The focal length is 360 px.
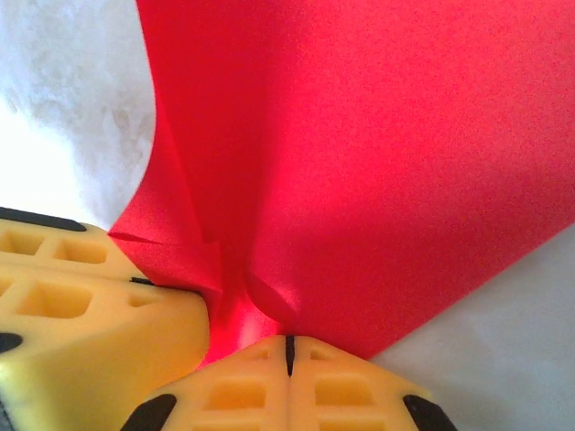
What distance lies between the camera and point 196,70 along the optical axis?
9.2cm

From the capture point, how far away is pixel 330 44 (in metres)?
0.072

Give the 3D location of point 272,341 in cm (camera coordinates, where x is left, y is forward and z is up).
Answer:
(0.4, 8.5, -3.0)

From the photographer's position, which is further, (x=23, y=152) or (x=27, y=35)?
(x=23, y=152)

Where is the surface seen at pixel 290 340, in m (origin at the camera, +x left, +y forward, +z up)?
(-0.001, 0.086, -0.030)

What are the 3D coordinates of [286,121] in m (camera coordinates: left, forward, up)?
(0.000, 0.082, 0.021)

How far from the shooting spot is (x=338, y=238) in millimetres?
79

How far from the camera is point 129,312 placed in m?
0.066

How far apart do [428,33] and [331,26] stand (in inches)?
0.76

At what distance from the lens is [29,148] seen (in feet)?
0.567

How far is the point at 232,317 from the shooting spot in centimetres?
10.3

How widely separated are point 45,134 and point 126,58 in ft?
0.241

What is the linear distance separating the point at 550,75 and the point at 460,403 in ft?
0.204

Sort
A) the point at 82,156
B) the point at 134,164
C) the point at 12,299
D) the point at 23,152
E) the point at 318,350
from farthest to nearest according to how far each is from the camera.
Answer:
the point at 23,152 > the point at 82,156 > the point at 134,164 > the point at 318,350 > the point at 12,299

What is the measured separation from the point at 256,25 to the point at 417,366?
3.24 inches

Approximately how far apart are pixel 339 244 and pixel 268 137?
30mm

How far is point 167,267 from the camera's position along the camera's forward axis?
3.20 inches

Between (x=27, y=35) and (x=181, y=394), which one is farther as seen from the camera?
(x=27, y=35)

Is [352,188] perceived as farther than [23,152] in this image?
No

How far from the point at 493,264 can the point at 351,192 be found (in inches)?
1.16

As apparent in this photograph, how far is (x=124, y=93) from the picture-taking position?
12.0 centimetres

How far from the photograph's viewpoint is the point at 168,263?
0.271 ft

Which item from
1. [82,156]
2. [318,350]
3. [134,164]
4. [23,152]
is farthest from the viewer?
[23,152]
